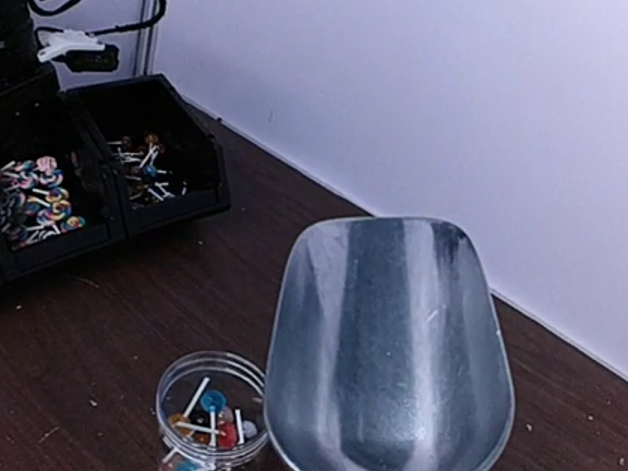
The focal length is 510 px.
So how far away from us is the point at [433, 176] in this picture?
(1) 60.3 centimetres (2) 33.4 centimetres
1
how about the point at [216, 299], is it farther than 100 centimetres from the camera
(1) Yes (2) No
2
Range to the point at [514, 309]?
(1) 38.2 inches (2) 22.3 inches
2
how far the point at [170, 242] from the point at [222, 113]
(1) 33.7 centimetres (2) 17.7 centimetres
1
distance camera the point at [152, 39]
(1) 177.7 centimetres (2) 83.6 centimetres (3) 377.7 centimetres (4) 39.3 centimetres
2
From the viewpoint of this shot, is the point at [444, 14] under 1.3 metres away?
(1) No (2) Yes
2
